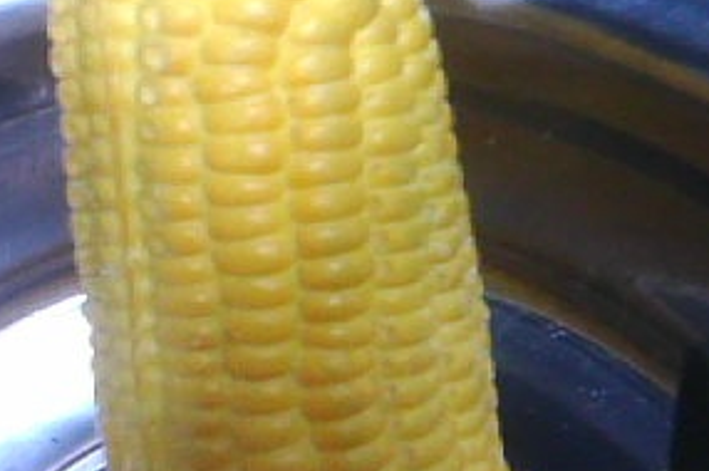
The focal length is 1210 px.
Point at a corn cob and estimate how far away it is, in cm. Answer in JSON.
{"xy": [278, 271], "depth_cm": 11.5}
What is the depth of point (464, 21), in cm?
17.0
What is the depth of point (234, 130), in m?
0.115
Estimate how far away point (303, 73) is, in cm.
11.4
